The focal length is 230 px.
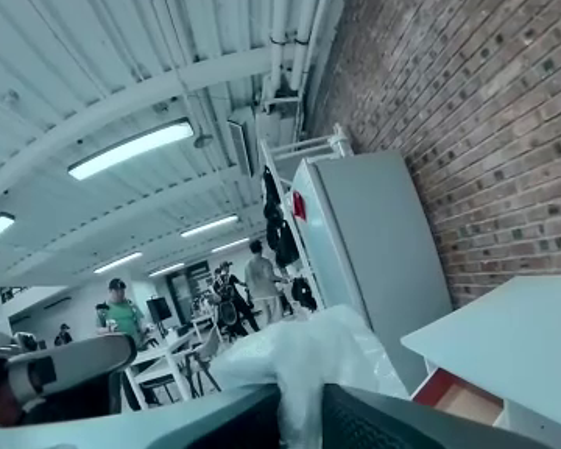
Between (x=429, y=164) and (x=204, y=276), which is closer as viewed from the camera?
(x=429, y=164)

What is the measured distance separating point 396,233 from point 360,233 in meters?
0.189

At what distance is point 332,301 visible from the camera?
4.021 ft

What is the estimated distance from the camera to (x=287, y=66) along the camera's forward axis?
6.167ft

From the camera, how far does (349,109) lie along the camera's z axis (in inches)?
64.82

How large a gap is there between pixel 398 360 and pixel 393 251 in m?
0.518

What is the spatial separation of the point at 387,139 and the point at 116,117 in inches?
80.18

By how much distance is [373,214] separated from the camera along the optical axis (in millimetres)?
1040

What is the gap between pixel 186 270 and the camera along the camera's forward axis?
3.964 m

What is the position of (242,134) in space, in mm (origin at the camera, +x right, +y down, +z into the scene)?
(-401, -939, 2463)

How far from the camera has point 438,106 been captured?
2.906 ft

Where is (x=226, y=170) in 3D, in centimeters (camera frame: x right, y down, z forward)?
(-81.2, -82.2, 360.0)

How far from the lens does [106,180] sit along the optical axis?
2.675 metres

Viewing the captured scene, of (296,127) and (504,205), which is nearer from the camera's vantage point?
(504,205)

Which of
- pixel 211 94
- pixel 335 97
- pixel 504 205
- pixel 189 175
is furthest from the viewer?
pixel 189 175

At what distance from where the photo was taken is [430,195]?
1.086 meters

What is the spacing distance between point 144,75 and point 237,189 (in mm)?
2327

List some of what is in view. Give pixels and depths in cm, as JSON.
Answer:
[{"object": "drawer", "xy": [469, 398], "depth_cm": 42.6}]
